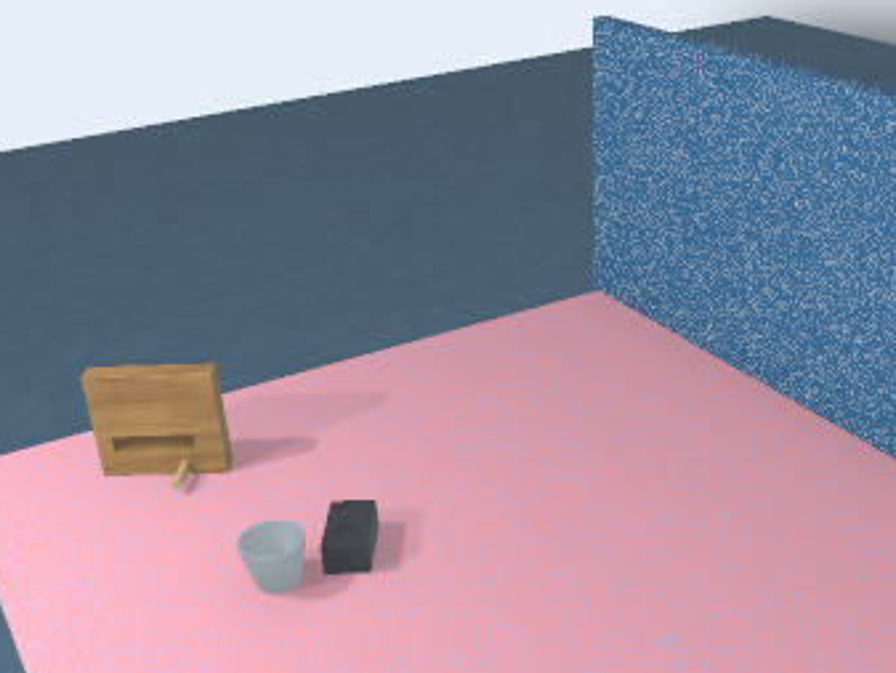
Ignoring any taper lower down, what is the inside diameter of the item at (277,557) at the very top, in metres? 0.056m
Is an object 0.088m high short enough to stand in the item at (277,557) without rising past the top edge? Nope
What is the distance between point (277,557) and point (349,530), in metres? 0.088m
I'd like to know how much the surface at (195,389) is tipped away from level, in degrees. 89°
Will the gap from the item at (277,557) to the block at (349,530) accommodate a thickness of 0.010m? Yep
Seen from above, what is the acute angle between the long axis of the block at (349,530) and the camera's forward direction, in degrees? 4°
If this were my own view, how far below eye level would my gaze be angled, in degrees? 25°
